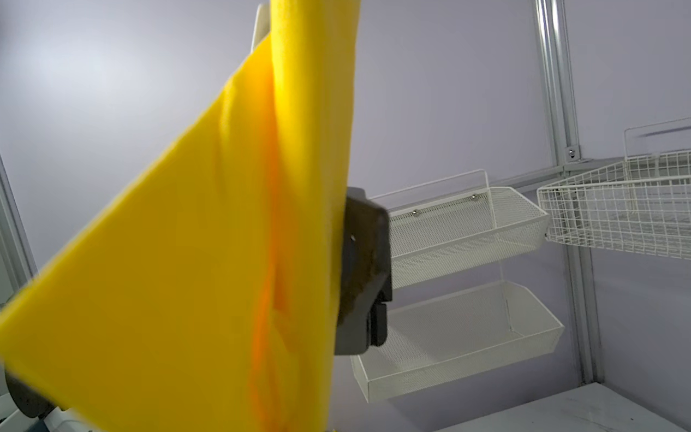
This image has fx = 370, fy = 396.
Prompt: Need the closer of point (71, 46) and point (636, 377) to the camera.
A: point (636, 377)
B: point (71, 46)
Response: B

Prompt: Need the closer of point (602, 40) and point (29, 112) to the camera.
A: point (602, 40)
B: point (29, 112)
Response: B

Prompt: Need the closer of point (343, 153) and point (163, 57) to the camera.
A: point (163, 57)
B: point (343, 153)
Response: B

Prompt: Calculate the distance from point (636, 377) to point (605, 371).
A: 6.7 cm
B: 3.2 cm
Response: A

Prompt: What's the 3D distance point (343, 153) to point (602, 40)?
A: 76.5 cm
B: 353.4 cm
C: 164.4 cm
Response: A

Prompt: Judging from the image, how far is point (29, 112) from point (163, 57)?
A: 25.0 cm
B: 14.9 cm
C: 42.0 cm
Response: A

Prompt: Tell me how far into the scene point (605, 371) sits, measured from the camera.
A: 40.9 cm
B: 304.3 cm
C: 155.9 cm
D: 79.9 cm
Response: D

